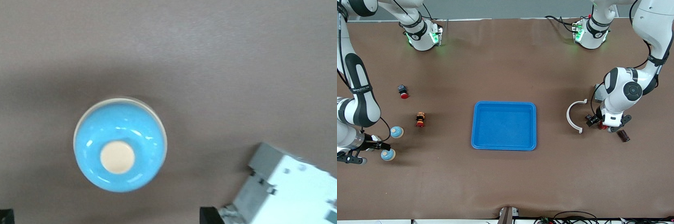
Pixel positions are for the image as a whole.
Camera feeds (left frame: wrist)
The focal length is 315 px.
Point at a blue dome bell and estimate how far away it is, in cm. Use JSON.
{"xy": [120, 155], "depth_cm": 18.4}
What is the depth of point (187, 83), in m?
0.219
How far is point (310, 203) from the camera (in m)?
0.190
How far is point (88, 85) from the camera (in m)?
0.221
